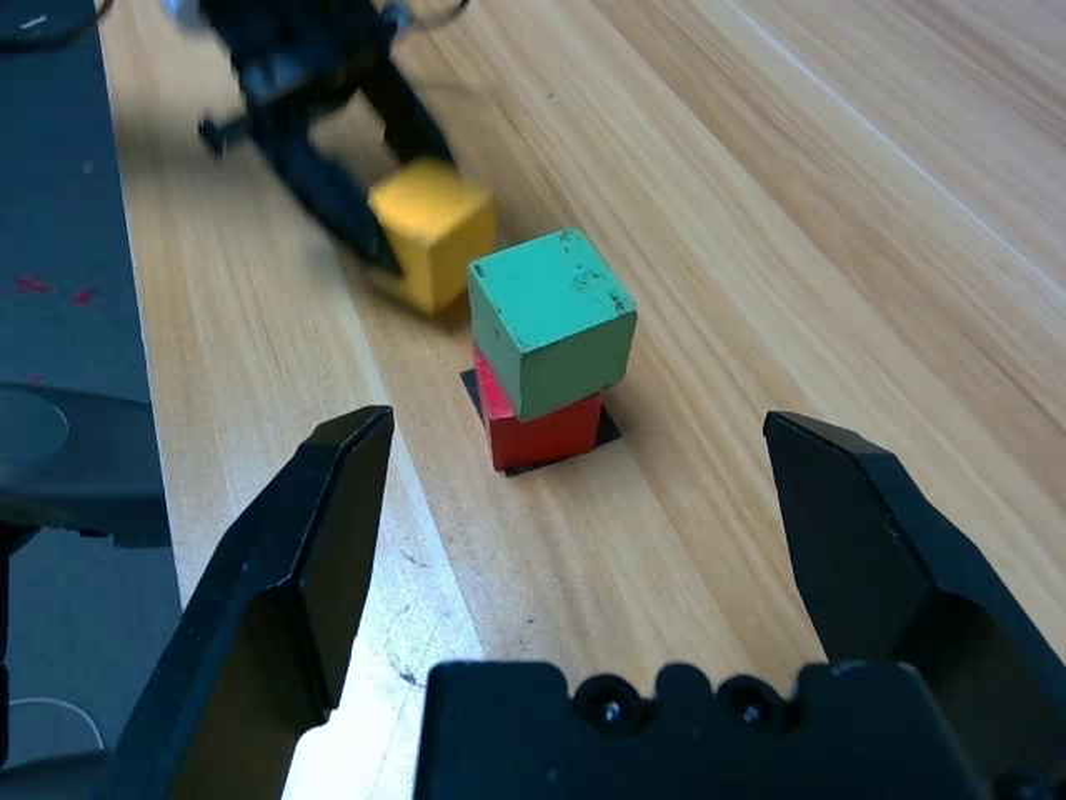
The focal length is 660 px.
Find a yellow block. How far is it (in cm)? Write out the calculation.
Pixel: (438, 220)
Opposite edges: (385, 289), (460, 176)
Span in the image = √((460 - 385)² + (289 - 176)²) = 136 px
Real span ≈ 5.8 cm
Depth = focal length · real span / span in the image = 660 · 5.8 / 136 = 28.1 cm
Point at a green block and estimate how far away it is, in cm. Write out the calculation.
Pixel: (553, 312)
Opposite edges: (521, 245), (585, 395)
Span in the image = √((585 - 521)² + (395 - 245)²) = 163 px
Real span ≈ 5.3 cm
Depth = focal length · real span / span in the image = 660 · 5.3 / 163 = 21.5 cm
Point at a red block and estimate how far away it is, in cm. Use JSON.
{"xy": [563, 434], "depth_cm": 24.1}
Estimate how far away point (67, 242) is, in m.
1.344
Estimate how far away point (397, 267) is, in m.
0.273
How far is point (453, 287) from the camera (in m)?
0.281
